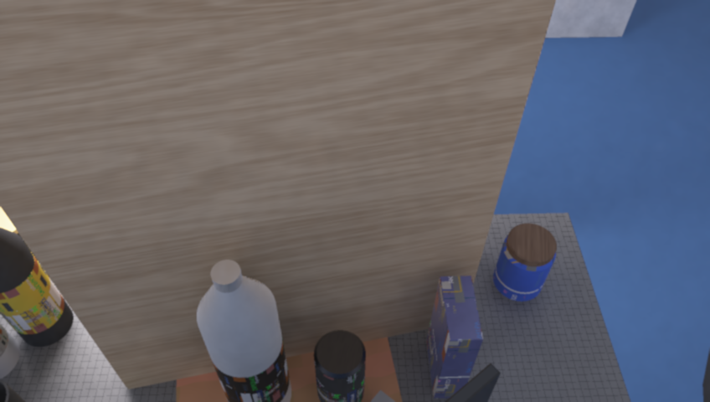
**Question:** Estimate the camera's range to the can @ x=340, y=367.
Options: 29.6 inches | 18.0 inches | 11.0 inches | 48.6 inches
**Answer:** 29.6 inches

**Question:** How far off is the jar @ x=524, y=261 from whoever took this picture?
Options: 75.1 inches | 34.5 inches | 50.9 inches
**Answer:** 34.5 inches

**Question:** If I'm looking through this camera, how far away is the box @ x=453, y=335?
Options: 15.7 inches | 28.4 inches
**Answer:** 28.4 inches

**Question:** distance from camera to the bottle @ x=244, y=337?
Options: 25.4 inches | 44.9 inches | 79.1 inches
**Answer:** 25.4 inches

